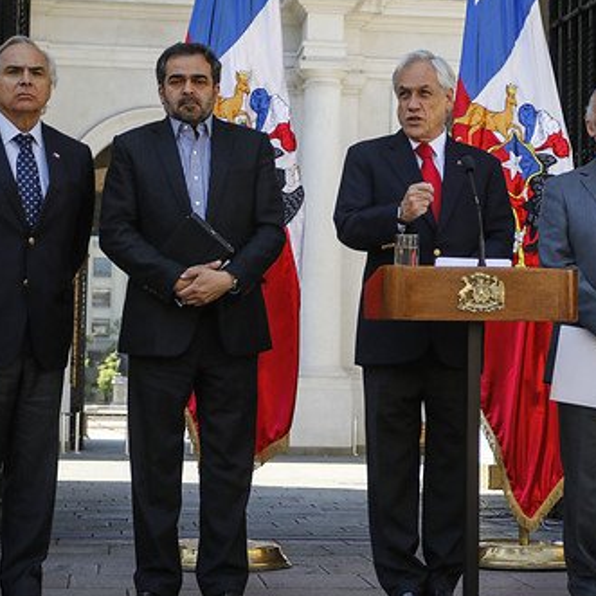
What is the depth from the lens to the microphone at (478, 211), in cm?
527.3
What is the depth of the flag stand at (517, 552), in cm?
753.9
